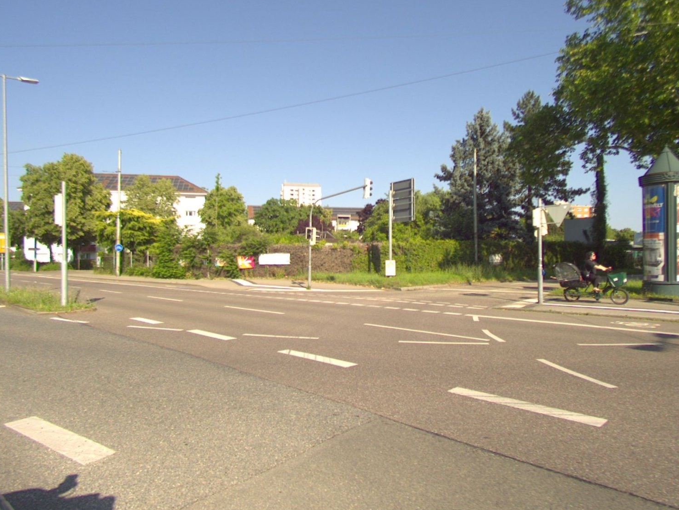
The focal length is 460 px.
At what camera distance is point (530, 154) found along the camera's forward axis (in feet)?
93.6

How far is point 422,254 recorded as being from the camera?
3192 centimetres

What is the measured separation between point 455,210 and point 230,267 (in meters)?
21.2

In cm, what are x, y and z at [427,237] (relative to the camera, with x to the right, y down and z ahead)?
(765, -146, 3996)

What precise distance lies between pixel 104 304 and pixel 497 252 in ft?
96.3

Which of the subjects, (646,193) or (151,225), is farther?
(151,225)

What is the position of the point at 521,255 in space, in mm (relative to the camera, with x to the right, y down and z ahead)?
(15248, 41, 38331)

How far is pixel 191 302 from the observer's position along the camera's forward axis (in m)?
17.0

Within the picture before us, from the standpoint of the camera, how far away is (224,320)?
1122 cm

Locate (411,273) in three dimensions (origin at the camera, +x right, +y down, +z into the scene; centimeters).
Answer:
(481, 121, 3036)

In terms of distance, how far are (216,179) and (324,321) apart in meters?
51.8

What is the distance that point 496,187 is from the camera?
3901cm

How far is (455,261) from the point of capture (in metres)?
33.5

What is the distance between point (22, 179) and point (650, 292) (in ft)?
225

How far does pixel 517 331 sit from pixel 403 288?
14.9 meters

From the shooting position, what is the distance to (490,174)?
40.2m

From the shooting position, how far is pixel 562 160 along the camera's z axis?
28523 millimetres

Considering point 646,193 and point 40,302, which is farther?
point 646,193

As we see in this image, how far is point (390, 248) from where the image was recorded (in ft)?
103

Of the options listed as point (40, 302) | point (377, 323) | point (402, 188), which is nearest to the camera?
point (377, 323)

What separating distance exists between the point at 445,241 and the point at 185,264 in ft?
65.0

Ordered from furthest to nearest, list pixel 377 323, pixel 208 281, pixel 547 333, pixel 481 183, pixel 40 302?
pixel 481 183 → pixel 208 281 → pixel 40 302 → pixel 377 323 → pixel 547 333

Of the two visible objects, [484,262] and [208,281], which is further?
[484,262]
